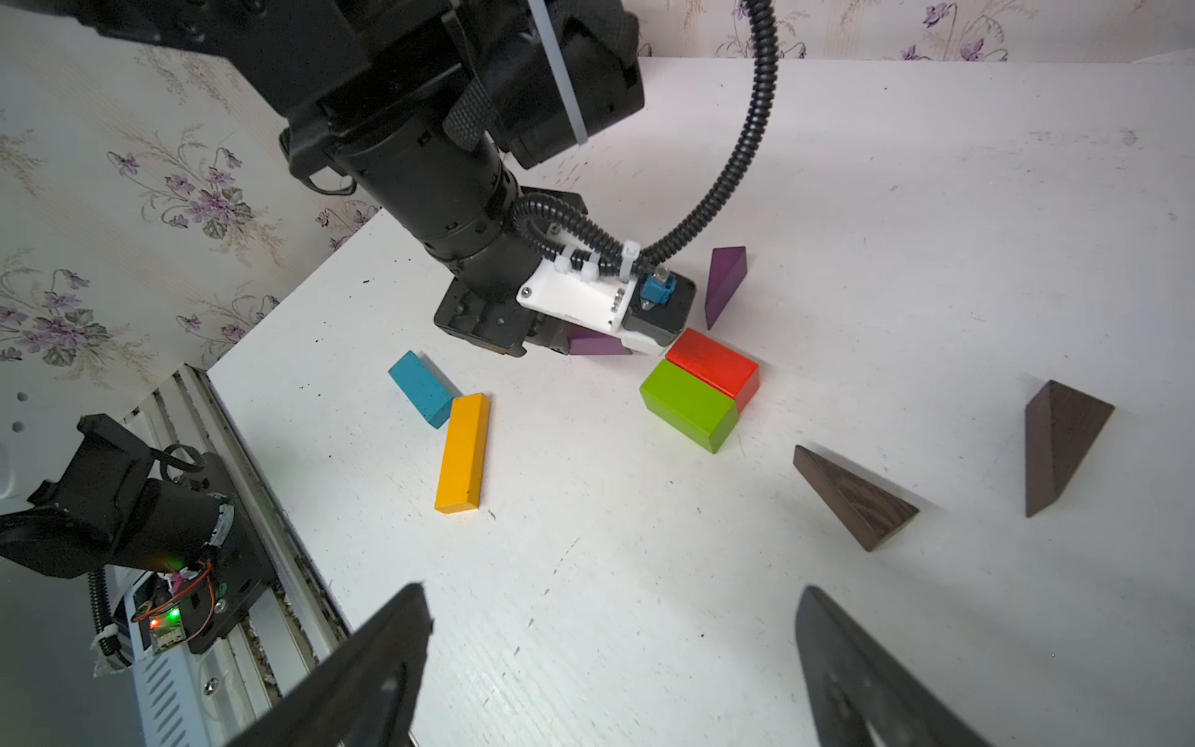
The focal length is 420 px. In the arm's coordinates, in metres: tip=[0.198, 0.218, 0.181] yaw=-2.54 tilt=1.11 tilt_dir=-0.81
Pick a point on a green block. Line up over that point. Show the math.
Green block: pixel (694, 408)
Going straight down, the gripper lands at: (699, 659)
Error right in the image ≈ 0.018 m
Error up in the image ≈ 0.130 m
Image right, in the arm's axes = (cos(yaw), sin(yaw)) = (cos(-2.54), sin(-2.54)) = (-0.824, -0.566)
Image up, in the arm's axes = (-sin(yaw), cos(yaw)) = (0.566, -0.824)
Move = error right × image right + error up × image up = 0.018 × (-0.824, -0.566) + 0.130 × (0.566, -0.824) = (0.059, -0.117) m
Goal = tip + move = (0.198, 0.218) + (0.059, -0.117) = (0.257, 0.101) m
Distance to move = √(0.059² + (-0.117)²) = 0.131 m
Already lined up (within 0.02 m)? 0.131 ≥ 0.02, so no
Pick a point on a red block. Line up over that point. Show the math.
Red block: pixel (707, 359)
Going straight down, the gripper lands at: (699, 659)
Error right in the image ≈ 0.031 m
Error up in the image ≈ 0.163 m
Image right, in the arm's axes = (cos(yaw), sin(yaw)) = (cos(-2.54), sin(-2.54)) = (-0.824, -0.566)
Image up, in the arm's axes = (-sin(yaw), cos(yaw)) = (0.566, -0.824)
Move = error right × image right + error up × image up = 0.031 × (-0.824, -0.566) + 0.163 × (0.566, -0.824) = (0.067, -0.152) m
Goal = tip + move = (0.198, 0.218) + (0.067, -0.152) = (0.265, 0.066) m
Distance to move = √(0.067² + (-0.152)²) = 0.166 m
Already lined up (within 0.02 m)? 0.166 ≥ 0.02, so no
